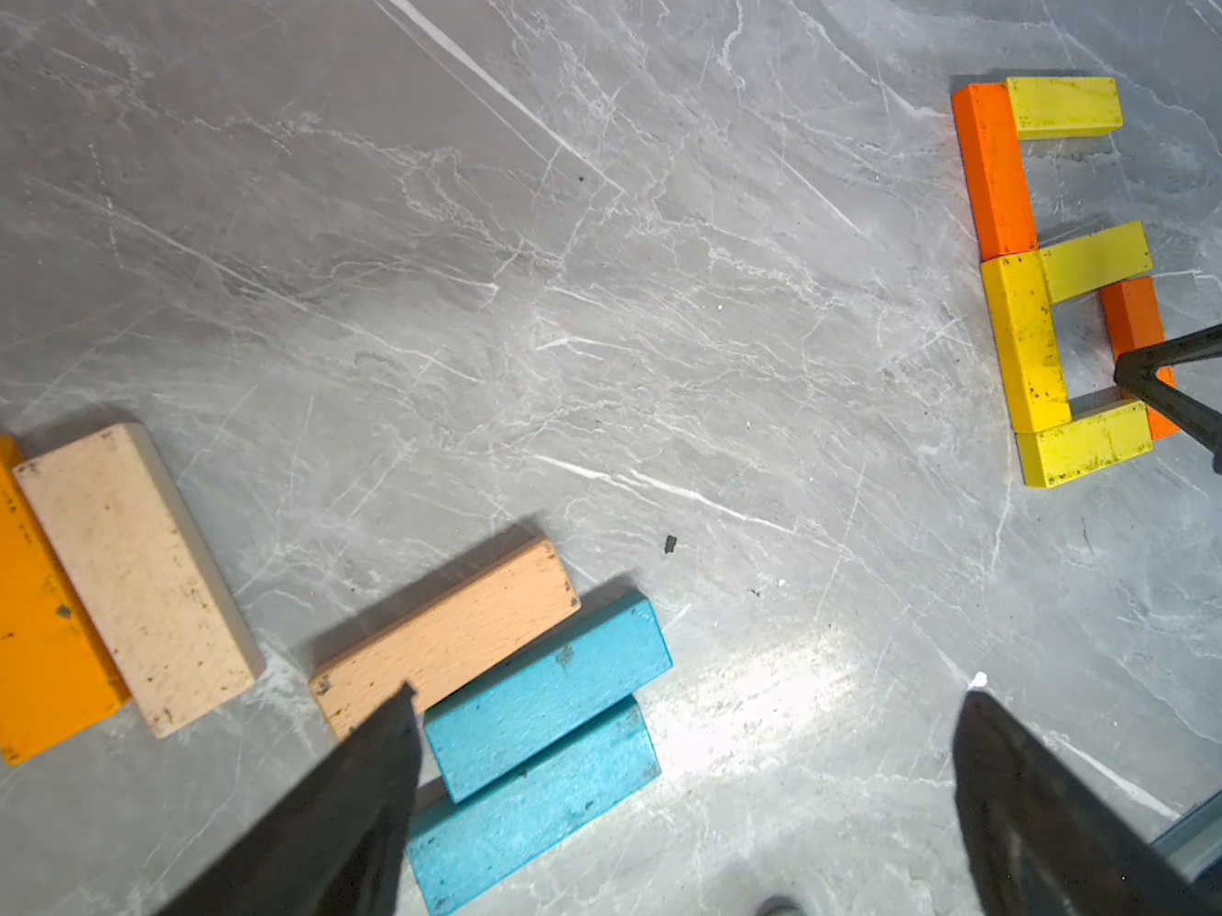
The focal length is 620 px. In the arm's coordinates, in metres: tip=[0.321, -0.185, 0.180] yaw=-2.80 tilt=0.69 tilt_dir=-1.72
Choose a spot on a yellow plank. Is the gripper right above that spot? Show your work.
Yellow plank: pixel (1020, 307)
Going straight down, the gripper lands at: (549, 572)
Gap right in the image ≈ 0.247 m
Gap up in the image ≈ 0.116 m
Image right, in the arm's axes = (cos(yaw), sin(yaw)) = (cos(-2.80), sin(-2.80)) = (-0.942, -0.335)
Image up, in the arm's axes = (-sin(yaw), cos(yaw)) = (0.335, -0.942)
Move = gap right × image right + gap up × image up = 0.247 × (-0.942, -0.335) + 0.116 × (0.335, -0.942) = (-0.194, -0.192) m
New position = tip + move = (0.321, -0.185) + (-0.194, -0.192) = (0.127, -0.377) m
Distance to move = √((-0.194)² + (-0.192)²) = 0.273 m
Lined up (within 0.02 m)? 0.273 ≥ 0.02, so no
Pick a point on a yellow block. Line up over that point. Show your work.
Yellow block: pixel (1056, 104)
Going straight down, the gripper lands at: (549, 572)
Gap right in the image ≈ 0.281 m
Gap up in the image ≈ 0.229 m
Image right, in the arm's axes = (cos(yaw), sin(yaw)) = (cos(-2.80), sin(-2.80)) = (-0.942, -0.335)
Image up, in the arm's axes = (-sin(yaw), cos(yaw)) = (0.335, -0.942)
Move = gap right × image right + gap up × image up = 0.281 × (-0.942, -0.335) + 0.229 × (0.335, -0.942) = (-0.188, -0.310) m
New position = tip + move = (0.321, -0.185) + (-0.188, -0.310) = (0.133, -0.495) m
Distance to move = √((-0.188)² + (-0.310)²) = 0.363 m
Lined up before moving (within 0.02 m)? 0.363 ≥ 0.02, so no
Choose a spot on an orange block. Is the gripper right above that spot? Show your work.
Orange block: pixel (983, 101)
Going straight down, the gripper lands at: (549, 572)
Gap right in the image ≈ 0.226 m
Gap up in the image ≈ 0.221 m
Image right, in the arm's axes = (cos(yaw), sin(yaw)) = (cos(-2.80), sin(-2.80)) = (-0.942, -0.335)
Image up, in the arm's axes = (-sin(yaw), cos(yaw)) = (0.335, -0.942)
Move = gap right × image right + gap up × image up = 0.226 × (-0.942, -0.335) + 0.221 × (0.335, -0.942) = (-0.139, -0.284) m
New position = tip + move = (0.321, -0.185) + (-0.139, -0.284) = (0.182, -0.469) m
Distance to move = √((-0.139)² + (-0.284)²) = 0.316 m
Lined up (within 0.02 m)? 0.316 ≥ 0.02, so no
